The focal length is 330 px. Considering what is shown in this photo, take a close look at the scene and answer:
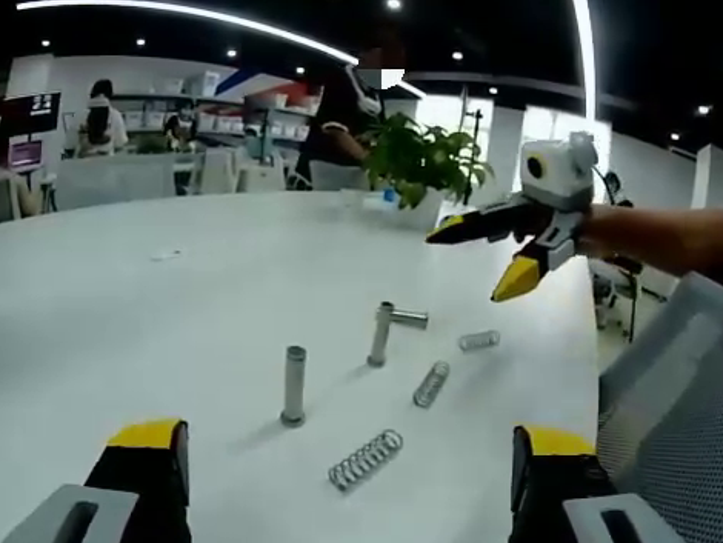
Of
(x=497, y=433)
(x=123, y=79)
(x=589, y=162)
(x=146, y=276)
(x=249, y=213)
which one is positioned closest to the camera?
(x=497, y=433)

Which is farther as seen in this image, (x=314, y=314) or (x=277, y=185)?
(x=277, y=185)

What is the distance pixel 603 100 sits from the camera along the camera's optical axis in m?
3.150

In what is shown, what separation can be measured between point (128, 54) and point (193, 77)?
1120mm

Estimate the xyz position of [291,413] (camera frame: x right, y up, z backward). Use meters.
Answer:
(-0.045, -0.091, -0.193)

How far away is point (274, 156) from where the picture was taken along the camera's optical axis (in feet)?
13.296

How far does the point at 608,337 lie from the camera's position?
2267 mm

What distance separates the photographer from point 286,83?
450.5cm

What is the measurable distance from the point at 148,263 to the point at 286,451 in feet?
1.235

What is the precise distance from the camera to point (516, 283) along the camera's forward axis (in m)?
0.235

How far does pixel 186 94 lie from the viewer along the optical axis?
371.1 centimetres

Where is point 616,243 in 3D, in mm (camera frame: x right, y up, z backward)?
(269, 30, -267)

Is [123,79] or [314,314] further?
[123,79]

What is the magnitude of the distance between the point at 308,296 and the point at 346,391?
6.88 inches

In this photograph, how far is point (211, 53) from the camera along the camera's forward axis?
364.8 cm

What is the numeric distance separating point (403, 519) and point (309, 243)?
0.528m

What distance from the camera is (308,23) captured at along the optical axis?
336.7cm

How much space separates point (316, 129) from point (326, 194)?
0.316 meters

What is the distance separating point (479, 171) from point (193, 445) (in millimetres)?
955

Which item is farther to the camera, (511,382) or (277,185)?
(277,185)

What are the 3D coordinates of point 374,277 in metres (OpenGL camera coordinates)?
(0.020, -0.009, -0.494)

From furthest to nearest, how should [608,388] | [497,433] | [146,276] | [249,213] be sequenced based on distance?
1. [249,213]
2. [146,276]
3. [608,388]
4. [497,433]

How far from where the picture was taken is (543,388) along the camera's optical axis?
26.8cm
